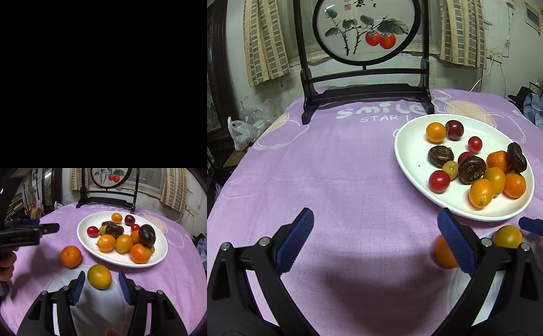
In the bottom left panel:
Any idea how wide the yellow-orange fruit @ (x=99, y=276) is? No need to be exact.
Answer: approximately 4 centimetres
So how far is the round orange @ (x=70, y=256) from the white plate @ (x=161, y=248)? No need to be exact.
Answer: approximately 21 centimetres
Could you figure out which of the white plate @ (x=161, y=248) and the yellow-orange fruit @ (x=99, y=276) is farther away?
Answer: the white plate
